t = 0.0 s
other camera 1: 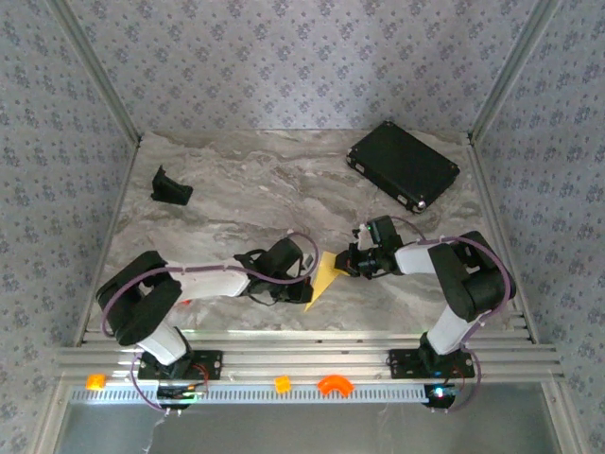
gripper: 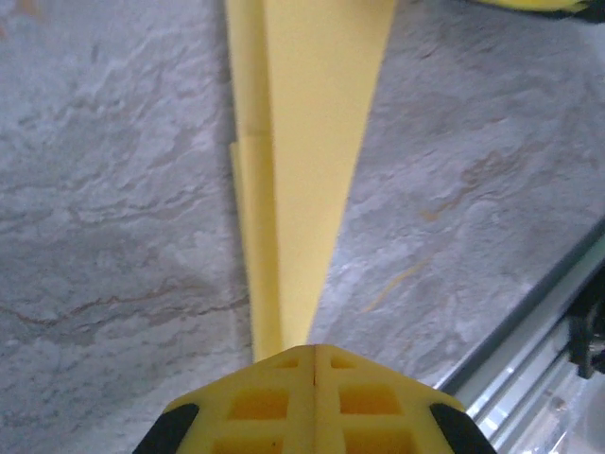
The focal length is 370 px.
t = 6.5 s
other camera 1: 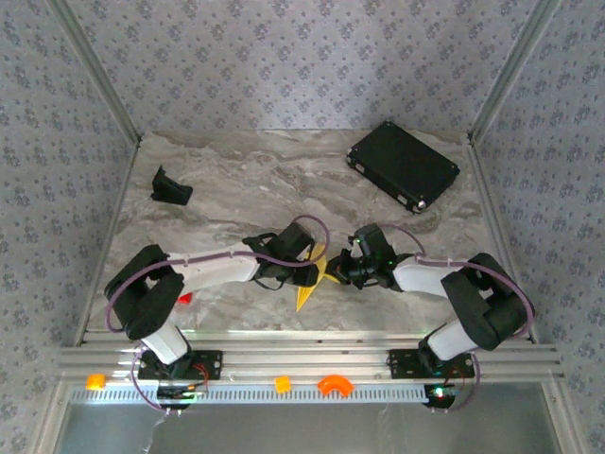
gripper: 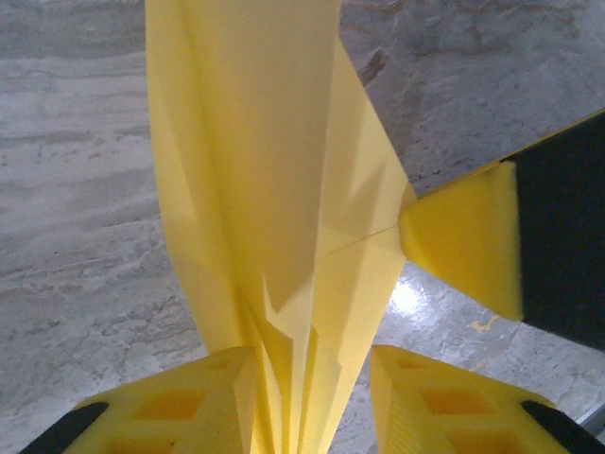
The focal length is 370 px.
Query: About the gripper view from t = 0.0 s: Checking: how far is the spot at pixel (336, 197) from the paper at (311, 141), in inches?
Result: 0.7
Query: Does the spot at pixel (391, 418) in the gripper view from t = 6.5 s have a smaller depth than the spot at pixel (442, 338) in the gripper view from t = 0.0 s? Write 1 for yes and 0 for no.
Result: 1
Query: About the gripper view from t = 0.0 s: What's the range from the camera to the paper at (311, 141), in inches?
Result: 4.1
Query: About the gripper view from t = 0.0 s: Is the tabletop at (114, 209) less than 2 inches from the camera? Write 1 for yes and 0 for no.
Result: 0
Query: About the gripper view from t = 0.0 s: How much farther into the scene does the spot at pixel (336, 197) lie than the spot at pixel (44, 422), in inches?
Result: 1.3
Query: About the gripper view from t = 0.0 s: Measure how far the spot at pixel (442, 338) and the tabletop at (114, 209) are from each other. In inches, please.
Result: 5.6
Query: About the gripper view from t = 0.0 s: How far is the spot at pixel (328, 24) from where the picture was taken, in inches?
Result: 3.9
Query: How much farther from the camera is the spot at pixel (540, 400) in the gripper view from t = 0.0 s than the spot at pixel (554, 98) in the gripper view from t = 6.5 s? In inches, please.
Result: 3.3
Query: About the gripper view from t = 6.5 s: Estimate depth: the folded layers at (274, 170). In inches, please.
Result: 4.7
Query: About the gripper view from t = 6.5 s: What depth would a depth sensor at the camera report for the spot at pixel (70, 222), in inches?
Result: 4.1
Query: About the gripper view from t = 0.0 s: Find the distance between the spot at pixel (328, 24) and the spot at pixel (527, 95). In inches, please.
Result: 4.4
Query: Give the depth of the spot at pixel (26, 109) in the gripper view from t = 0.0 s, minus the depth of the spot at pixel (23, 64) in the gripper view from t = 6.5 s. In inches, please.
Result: -1.1
